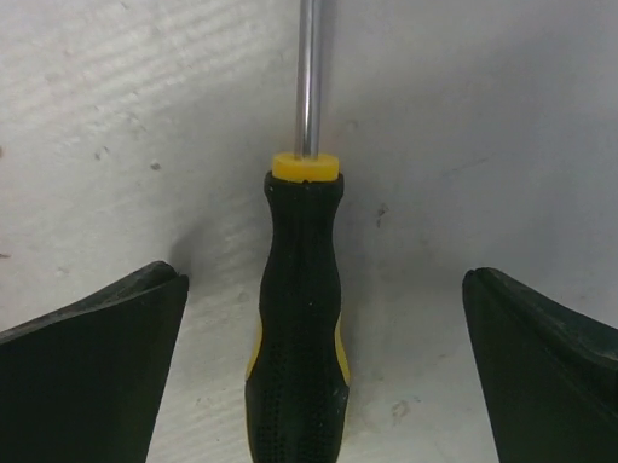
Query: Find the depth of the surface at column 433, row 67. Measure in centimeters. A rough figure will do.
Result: About 13 centimeters from the camera.
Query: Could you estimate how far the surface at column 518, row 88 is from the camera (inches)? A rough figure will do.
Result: It's 5 inches away.
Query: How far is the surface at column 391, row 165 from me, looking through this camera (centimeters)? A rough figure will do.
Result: Depth: 14 centimeters.
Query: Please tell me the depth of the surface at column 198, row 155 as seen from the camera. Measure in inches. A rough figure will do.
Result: Maybe 5 inches.
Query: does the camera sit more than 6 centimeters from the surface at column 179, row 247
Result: Yes.
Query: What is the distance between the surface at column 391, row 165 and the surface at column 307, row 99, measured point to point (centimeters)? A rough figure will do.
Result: Approximately 3 centimeters.
